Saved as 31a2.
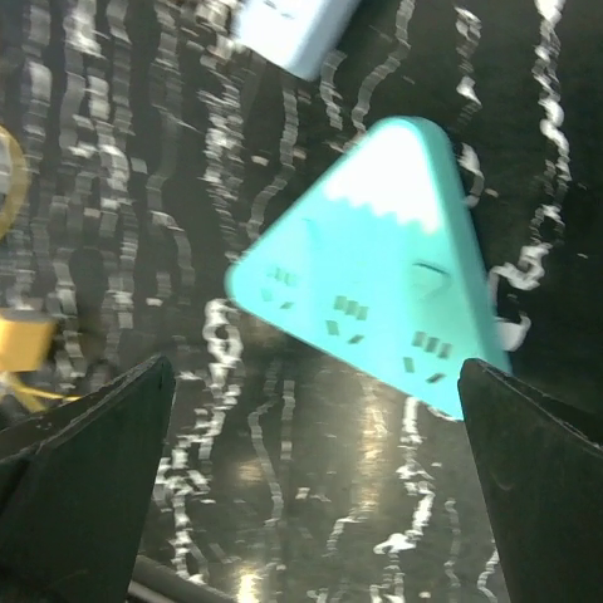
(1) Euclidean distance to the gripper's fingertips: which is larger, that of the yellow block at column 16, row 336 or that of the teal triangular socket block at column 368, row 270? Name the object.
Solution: The yellow block.
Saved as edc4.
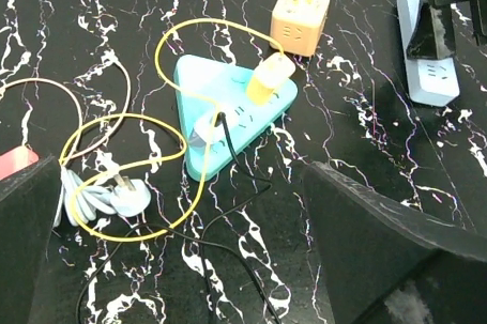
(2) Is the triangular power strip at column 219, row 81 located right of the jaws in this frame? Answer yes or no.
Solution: Yes.
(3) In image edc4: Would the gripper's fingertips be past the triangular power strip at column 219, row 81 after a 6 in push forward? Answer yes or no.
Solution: No.
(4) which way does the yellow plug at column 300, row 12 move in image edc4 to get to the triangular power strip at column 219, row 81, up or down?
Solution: Down.
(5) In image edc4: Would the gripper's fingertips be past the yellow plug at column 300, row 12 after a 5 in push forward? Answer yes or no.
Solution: No.
